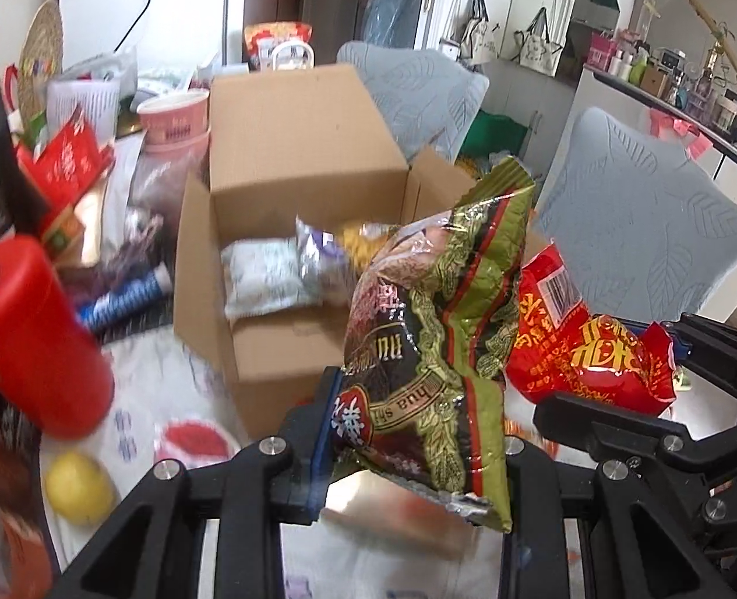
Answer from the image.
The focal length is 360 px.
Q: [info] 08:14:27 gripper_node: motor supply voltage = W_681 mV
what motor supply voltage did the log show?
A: the log showed a motor supply voltage of W_681 mV.
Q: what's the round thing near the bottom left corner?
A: it's a yellow round fruit that looks like a lemon.
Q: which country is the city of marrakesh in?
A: morocco
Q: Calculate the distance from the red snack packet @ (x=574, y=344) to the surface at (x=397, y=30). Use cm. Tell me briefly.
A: They're about 215.0 cm apart.
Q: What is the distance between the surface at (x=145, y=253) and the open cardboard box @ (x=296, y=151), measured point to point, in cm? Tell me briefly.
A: That's roughly 20.1 cm.
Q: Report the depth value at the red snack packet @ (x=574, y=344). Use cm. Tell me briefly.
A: Close to 12.0 cm.
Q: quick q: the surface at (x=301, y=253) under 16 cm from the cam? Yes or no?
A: no
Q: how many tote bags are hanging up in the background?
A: two tote bags
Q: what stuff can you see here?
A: there's a cardboard box, several snack packets, a yellow round fruit, some tubs, grey-covered chairs and black gripper parts.
